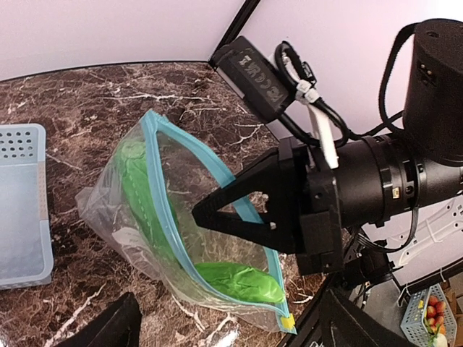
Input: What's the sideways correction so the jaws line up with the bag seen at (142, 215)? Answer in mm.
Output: left 63 mm
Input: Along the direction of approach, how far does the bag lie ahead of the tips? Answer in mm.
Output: approximately 82 mm
